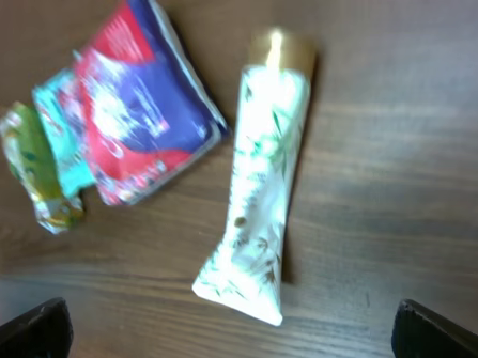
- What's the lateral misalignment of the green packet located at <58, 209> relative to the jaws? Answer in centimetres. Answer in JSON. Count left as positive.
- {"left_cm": 18}
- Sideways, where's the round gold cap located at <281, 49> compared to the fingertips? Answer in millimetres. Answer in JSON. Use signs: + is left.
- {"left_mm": -33}
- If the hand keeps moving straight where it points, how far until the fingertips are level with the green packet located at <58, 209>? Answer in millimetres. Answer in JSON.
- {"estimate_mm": 253}
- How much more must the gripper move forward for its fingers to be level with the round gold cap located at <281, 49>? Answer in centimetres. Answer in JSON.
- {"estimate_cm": 17}
